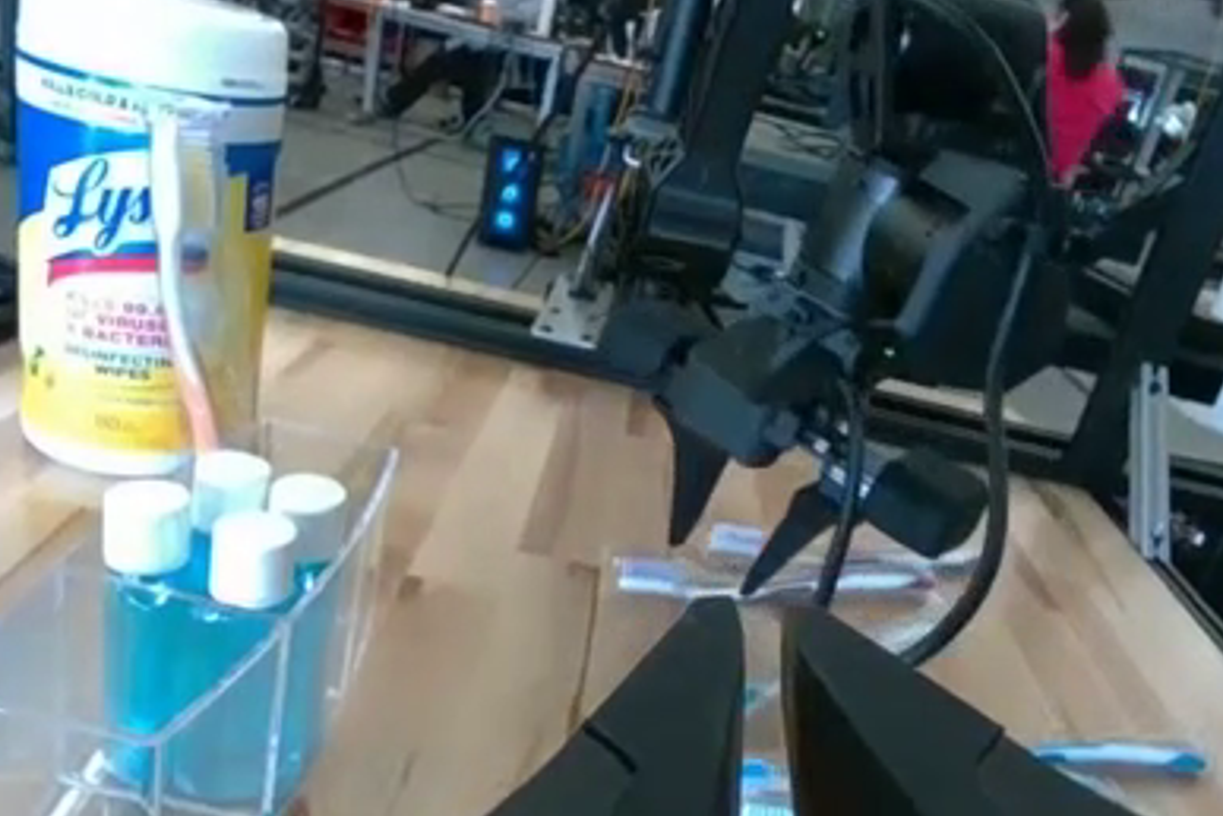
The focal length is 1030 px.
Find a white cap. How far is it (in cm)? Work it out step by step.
Position in the image: (143, 513)
Edges: (146, 482), (146, 574)
Apparent span = 574 - 482 = 92 px
True span ≈ 2.7 cm
Depth = focal length * true span / apparent span = 1030 * 2.7 / 92 = 30.2 cm
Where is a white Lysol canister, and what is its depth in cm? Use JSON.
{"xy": [131, 45], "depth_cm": 41.1}
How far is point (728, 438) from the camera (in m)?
0.416
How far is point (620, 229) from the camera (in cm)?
72.9
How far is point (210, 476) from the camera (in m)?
0.319
